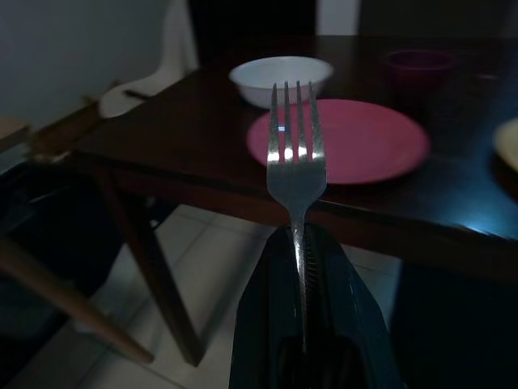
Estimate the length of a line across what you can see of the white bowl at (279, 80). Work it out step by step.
True size ≈ 14.4 cm
Edge pixels: (238, 88), (331, 71)
Size in pixels = √((331 − 238)² + (88 − 71)²) = 95 px
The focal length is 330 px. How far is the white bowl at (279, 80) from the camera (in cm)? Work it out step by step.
Distance from the camera = focal length × true size ÷ size in pixels = 330 × 14.4 ÷ 95 = 50.0 cm
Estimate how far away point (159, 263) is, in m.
0.618
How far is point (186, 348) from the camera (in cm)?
78.9
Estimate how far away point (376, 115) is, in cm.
42.4
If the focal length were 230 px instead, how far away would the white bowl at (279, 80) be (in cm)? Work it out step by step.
Distance from the camera = focal length × true size ÷ size in pixels = 230 × 14.4 ÷ 95 = 34.9 cm
